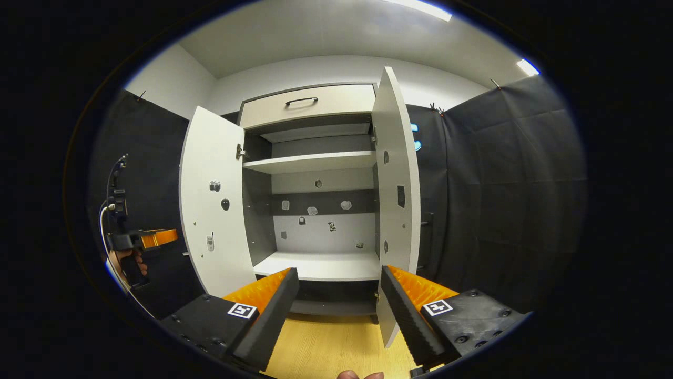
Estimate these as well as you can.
Q: distance from camera to the spot at 275,191 (cm)? Roughly is fine.
A: 75
Q: What distance is the spot at 468,218 from the camera at (cm)? Roughly is fine.
A: 78
Q: What depth does the camera see the spot at 333,248 at (cm)? Roughly is fine.
A: 76
